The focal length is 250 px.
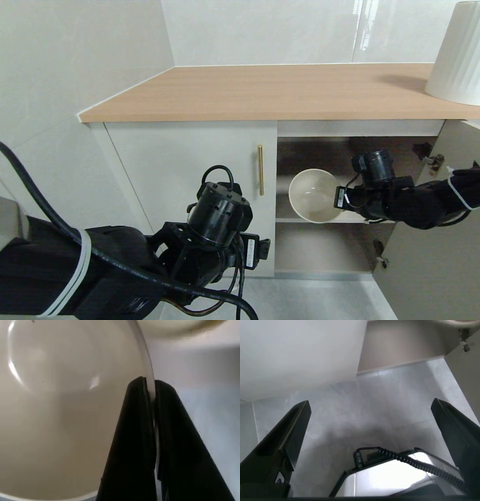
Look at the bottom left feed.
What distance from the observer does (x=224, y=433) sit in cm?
64.9

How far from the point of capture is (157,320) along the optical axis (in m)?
0.287

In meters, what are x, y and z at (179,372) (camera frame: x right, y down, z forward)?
(0.140, -0.089, 0.574)

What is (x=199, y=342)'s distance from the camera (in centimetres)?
27.2

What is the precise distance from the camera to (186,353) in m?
0.567

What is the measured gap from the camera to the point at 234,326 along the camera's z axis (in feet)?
0.861

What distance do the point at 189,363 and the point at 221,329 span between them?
30.7 centimetres

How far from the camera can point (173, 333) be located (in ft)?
0.921

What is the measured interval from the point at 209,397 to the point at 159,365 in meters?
0.183

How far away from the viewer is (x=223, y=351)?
0.546 meters

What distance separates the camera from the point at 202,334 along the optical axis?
10.66 inches

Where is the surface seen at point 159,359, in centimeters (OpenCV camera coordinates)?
(9.5, -12.2, 58.9)

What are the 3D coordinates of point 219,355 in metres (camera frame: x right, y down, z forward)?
(0.227, -0.126, 0.550)

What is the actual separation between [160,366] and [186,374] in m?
0.064

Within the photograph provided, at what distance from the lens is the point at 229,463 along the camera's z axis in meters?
0.642
